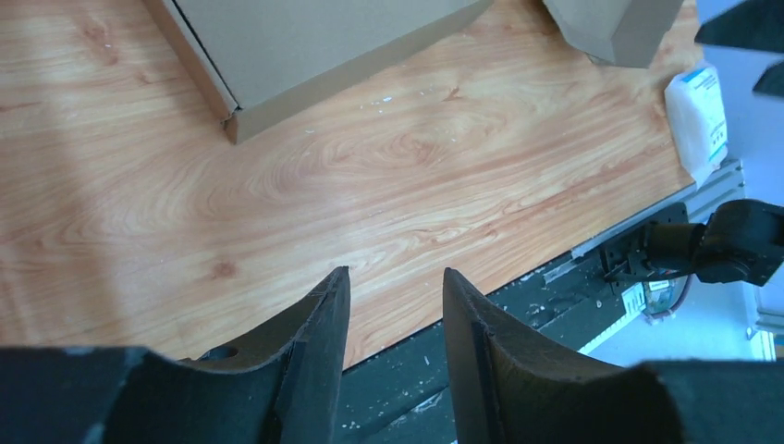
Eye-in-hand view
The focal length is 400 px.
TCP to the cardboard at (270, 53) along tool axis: 15.7 cm.
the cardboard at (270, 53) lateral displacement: Left: 7.9 cm.
